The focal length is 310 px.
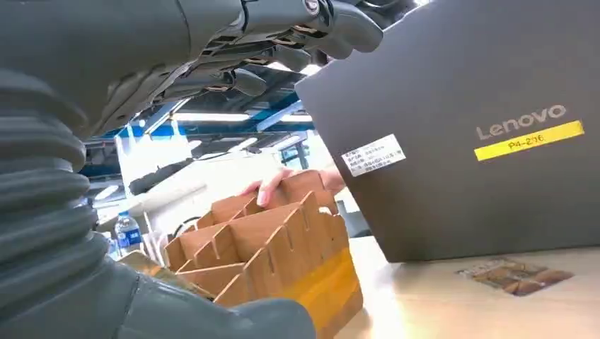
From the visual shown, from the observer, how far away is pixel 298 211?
24.9 centimetres

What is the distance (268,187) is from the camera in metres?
0.32

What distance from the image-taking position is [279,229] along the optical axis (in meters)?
0.23
